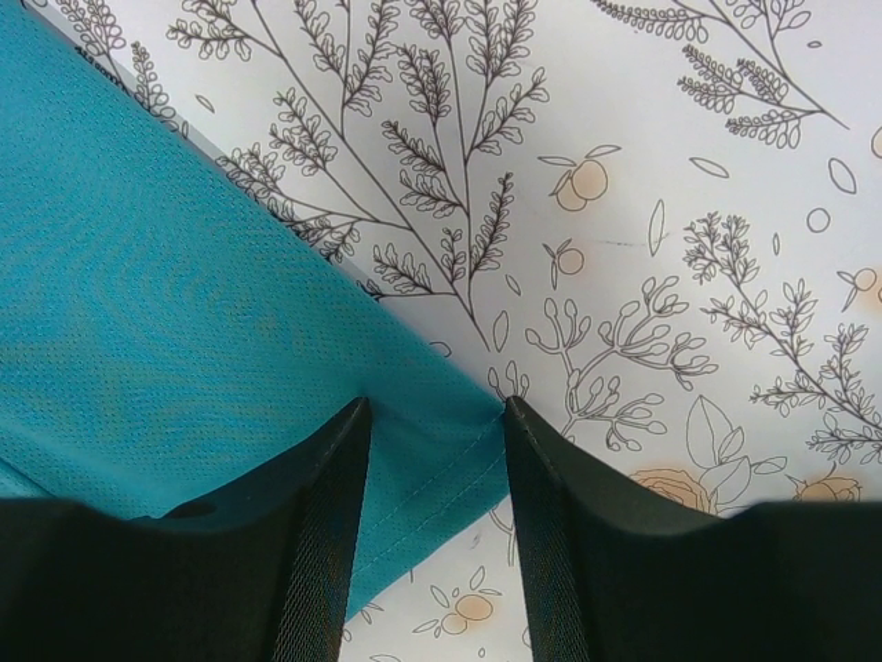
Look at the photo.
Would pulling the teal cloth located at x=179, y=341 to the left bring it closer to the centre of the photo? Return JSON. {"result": "no"}
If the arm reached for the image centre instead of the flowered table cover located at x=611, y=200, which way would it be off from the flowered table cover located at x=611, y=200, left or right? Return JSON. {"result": "left"}
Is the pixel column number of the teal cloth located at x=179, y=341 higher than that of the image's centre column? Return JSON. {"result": "no"}
